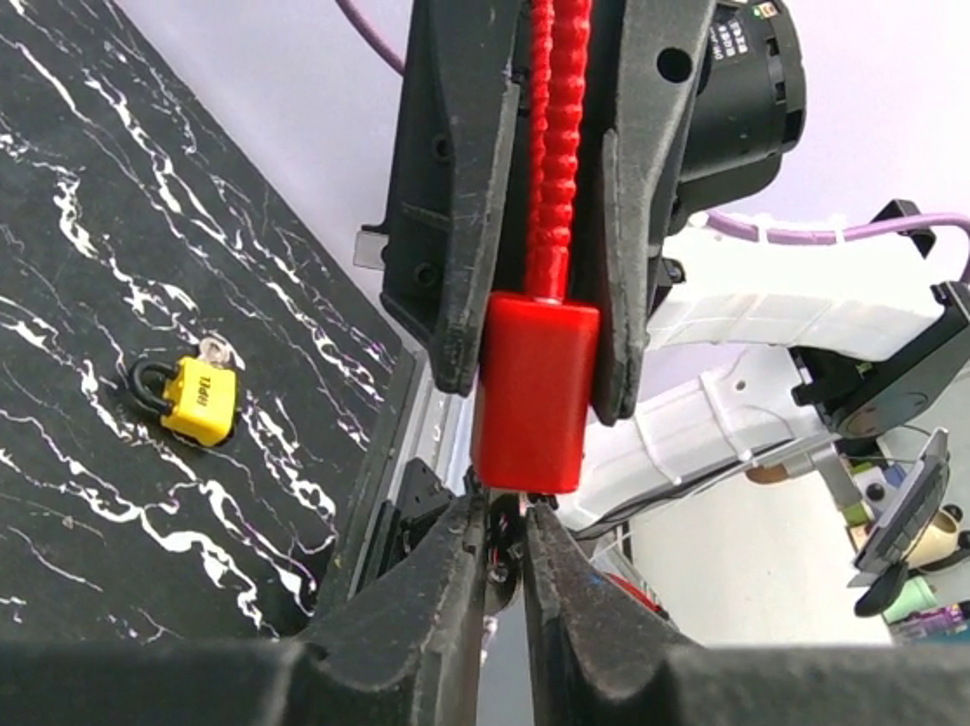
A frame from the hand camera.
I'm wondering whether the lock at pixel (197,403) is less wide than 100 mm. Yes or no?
yes

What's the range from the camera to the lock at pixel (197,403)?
459 mm

